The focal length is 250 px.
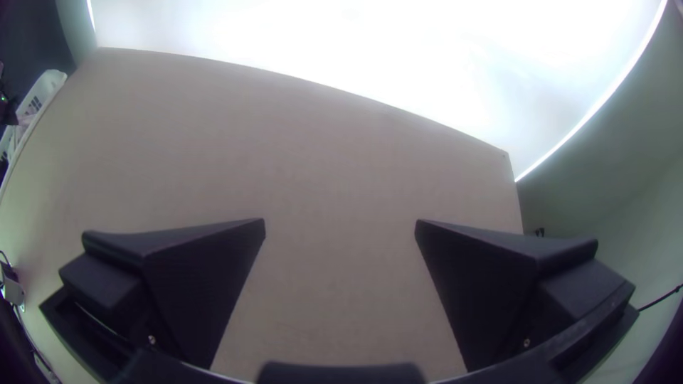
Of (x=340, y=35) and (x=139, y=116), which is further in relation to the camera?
(x=340, y=35)

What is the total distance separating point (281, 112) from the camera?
0.392 m

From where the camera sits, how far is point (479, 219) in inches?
14.32

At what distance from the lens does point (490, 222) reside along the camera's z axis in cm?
36.5

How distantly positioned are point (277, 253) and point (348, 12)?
50.5 cm

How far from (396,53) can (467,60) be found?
176mm

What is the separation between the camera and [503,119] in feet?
1.922

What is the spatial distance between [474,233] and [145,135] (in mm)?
447

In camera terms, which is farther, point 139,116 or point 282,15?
point 282,15

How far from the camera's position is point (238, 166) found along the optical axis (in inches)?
12.75

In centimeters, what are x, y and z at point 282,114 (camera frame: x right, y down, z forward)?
(-9.9, -8.0, 39.0)

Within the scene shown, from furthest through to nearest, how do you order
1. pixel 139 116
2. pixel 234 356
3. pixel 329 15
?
pixel 329 15
pixel 139 116
pixel 234 356

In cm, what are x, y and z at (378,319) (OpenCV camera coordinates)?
(4.5, 19.2, 25.3)

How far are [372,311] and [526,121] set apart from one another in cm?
66.4

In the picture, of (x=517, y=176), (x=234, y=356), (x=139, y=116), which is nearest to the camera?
(x=234, y=356)

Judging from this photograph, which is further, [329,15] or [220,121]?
[329,15]

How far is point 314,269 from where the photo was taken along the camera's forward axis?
0.274m

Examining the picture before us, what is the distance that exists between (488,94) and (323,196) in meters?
0.518

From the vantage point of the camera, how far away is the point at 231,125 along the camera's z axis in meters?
0.357

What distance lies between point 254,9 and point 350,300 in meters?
0.633

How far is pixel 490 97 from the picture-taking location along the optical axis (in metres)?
0.549

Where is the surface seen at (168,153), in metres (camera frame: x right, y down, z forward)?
(-0.264, -0.015, 0.304)

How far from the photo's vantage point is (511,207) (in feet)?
1.297
